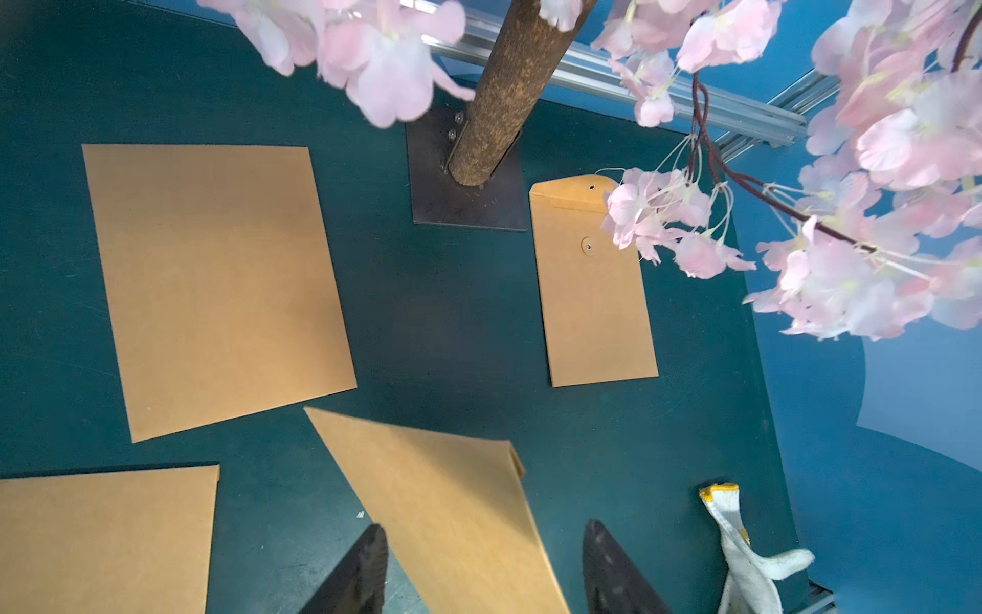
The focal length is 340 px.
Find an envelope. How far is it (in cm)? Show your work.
Position in the image: (591, 288)
Opposite edges: (574, 177), (605, 381)
Size in the image = √((605 − 574)² + (381 − 177)²) = 206 px
Actual size ≈ 25.2 cm
Depth = focal length × actual size / size in the image = 340 × 25.2 / 206 = 41.6 cm
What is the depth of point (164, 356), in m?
0.283
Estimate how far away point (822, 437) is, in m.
0.513
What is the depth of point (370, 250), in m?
0.357
